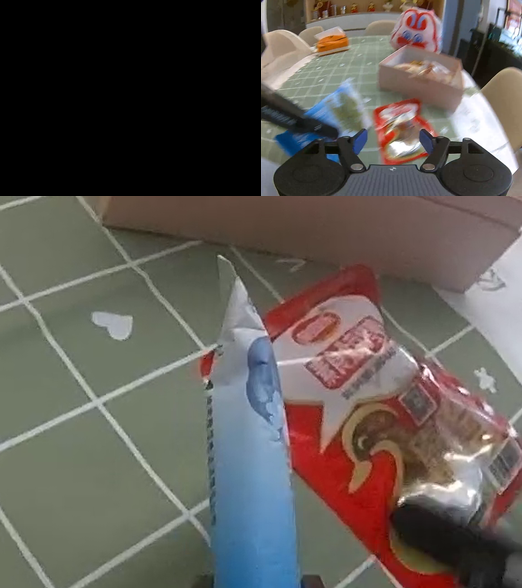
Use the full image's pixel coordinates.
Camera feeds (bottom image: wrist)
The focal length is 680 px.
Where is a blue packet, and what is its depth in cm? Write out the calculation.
Position in the image: (255, 518)
Edge pixels: (212, 520), (295, 515)
Apparent size = √((295 - 212)² + (520 - 515)²) = 83 px
Physical size ≈ 1.6 cm
Depth = focal length · physical size / apparent size = 680 · 1.6 / 83 = 13.1 cm
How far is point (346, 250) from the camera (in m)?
0.300
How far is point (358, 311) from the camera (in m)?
0.269
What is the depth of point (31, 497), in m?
0.191
